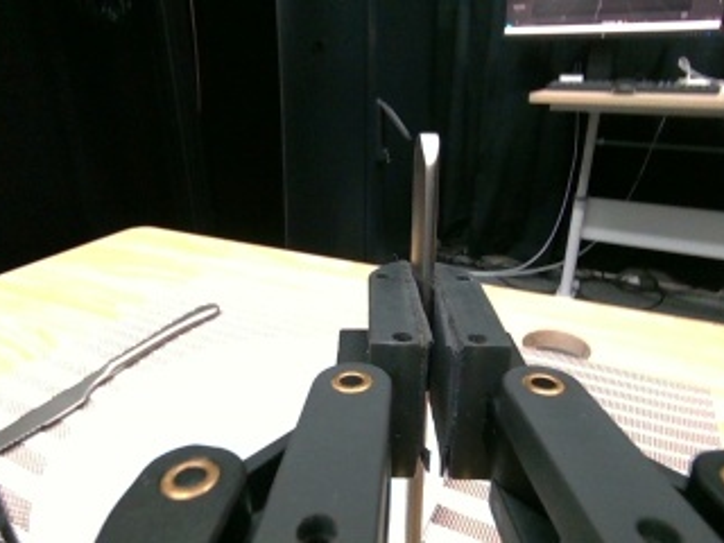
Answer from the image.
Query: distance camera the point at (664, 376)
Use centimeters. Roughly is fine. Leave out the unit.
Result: 33
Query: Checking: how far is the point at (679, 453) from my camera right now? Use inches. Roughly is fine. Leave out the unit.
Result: 10
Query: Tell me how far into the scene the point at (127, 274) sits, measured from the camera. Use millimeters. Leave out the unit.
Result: 517
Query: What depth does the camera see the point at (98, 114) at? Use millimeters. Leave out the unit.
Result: 1324
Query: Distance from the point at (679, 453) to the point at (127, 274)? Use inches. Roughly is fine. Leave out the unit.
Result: 20
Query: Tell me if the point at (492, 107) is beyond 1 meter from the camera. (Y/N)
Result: Y
